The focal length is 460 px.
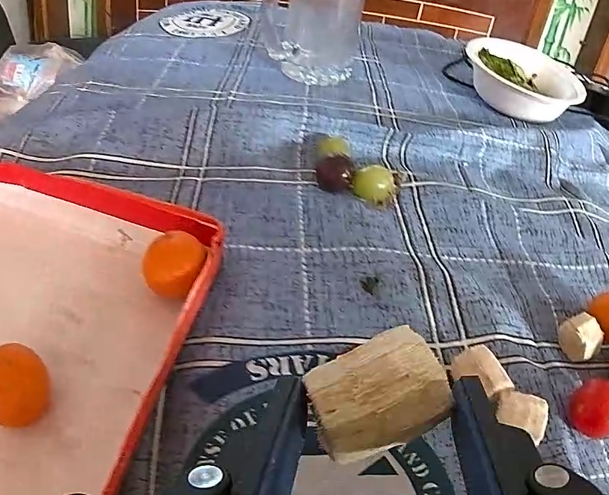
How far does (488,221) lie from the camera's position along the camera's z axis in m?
0.32

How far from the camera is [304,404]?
112mm

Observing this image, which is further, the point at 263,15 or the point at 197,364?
the point at 263,15

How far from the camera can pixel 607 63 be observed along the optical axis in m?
1.08

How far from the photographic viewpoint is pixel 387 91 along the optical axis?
18.67 inches

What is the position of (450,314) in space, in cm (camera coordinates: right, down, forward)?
(8.3, 3.8, 25.2)

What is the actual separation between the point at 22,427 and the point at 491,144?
15.74 inches

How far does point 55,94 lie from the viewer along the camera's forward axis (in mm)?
406

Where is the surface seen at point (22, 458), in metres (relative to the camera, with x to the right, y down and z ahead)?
(-0.128, 0.088, 0.159)

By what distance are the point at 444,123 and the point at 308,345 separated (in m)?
0.30

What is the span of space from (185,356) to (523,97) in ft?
1.38

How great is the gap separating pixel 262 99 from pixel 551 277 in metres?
0.30

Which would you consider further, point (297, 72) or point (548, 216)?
point (297, 72)

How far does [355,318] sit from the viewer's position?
0.25m

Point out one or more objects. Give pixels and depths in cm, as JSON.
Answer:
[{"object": "red tray", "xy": [191, 296], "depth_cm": 20.5}, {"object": "pale wooden block", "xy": [376, 404], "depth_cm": 10.5}]

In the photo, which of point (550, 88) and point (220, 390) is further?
point (550, 88)

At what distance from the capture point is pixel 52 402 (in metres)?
0.18

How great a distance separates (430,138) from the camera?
368 mm
